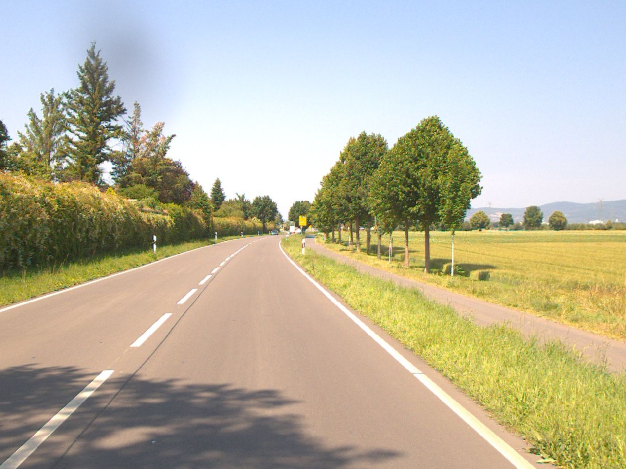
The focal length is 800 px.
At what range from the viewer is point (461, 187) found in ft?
132

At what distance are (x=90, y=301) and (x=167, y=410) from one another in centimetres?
1075

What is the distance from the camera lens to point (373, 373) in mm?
8663

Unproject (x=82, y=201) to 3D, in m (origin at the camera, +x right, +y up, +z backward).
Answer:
(-9.74, 1.33, -33.21)

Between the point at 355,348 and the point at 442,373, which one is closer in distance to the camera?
the point at 442,373

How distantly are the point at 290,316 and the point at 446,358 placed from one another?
18.6 ft

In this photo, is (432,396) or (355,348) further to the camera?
(355,348)

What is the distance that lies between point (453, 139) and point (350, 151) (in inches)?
1213

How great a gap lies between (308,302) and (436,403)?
9.81m

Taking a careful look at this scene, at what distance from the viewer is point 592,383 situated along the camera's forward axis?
7.68 m

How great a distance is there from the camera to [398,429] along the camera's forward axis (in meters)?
6.34

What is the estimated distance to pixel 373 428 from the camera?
631 centimetres

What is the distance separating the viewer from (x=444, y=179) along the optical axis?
40999mm

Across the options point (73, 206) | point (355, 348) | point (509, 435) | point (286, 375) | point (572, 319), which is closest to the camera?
point (509, 435)

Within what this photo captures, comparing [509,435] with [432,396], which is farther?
[432,396]

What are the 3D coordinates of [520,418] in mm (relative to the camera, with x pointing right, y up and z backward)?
(1676, -1419, -6561)

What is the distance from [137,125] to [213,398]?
66.8m

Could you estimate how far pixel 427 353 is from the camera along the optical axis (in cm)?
992

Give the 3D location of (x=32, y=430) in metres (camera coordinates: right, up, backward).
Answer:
(-2.13, -1.43, -5.96)

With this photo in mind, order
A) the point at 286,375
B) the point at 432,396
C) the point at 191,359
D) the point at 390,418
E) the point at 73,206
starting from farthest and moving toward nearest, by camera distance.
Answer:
1. the point at 73,206
2. the point at 191,359
3. the point at 286,375
4. the point at 432,396
5. the point at 390,418

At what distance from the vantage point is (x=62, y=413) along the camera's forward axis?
6407 mm

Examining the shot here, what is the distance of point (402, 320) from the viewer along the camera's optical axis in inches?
486

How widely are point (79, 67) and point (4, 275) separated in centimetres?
5160
